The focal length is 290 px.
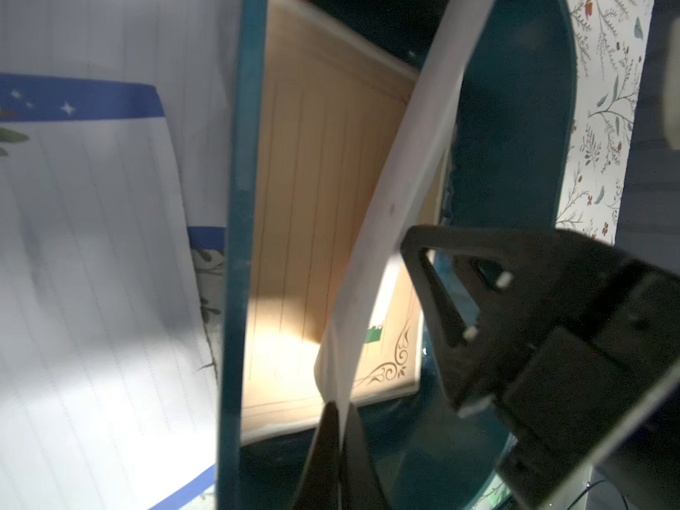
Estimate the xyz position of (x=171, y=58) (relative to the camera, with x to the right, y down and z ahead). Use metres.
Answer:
(-0.062, -0.068, 0.105)

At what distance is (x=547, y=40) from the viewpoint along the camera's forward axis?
0.449 ft

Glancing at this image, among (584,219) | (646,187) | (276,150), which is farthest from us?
(646,187)

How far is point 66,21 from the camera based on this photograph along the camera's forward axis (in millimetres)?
92

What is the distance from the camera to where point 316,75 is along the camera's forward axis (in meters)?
0.135

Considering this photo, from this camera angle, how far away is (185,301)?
0.120 m

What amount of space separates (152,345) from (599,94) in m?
0.438

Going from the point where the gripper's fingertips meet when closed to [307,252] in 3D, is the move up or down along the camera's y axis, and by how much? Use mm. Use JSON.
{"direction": "up", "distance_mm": 51}

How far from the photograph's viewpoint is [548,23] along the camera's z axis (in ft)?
0.435

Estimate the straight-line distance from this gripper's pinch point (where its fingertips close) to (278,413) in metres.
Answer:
0.070

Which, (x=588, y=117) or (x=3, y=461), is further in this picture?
(x=588, y=117)

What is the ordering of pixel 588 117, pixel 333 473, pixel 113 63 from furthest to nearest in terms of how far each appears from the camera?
pixel 588 117
pixel 113 63
pixel 333 473

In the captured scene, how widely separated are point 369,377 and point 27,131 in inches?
7.33

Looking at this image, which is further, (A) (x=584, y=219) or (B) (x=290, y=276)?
(A) (x=584, y=219)

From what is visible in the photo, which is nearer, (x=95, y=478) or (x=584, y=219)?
(x=95, y=478)

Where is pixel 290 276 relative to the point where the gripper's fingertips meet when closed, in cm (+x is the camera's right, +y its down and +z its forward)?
(-2.4, -4.0, 4.6)

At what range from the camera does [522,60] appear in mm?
148

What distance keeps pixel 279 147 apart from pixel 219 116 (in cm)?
2.6

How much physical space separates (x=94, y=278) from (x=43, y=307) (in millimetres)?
18

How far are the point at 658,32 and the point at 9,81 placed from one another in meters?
0.661

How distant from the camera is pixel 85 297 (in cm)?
10.0

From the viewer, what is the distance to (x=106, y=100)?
0.320 ft

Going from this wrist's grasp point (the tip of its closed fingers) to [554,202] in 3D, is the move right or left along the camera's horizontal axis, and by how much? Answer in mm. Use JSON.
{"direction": "right", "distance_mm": 112}

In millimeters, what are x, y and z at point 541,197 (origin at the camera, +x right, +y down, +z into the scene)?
(108, -29, 154)

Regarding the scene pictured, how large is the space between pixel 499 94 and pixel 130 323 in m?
0.210

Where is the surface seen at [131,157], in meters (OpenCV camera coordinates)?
(-0.075, -0.033, 0.102)

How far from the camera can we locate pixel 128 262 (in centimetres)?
10.6
